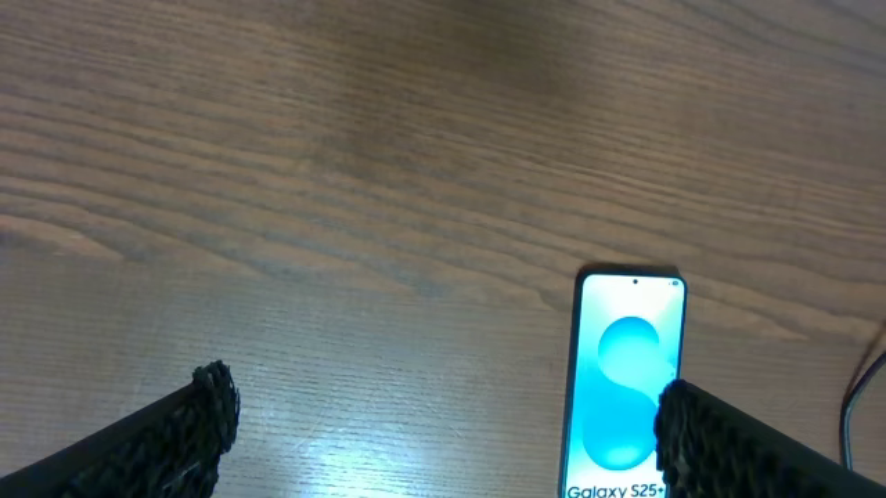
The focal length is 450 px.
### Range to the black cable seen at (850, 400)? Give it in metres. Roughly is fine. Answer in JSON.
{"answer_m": 0.33}

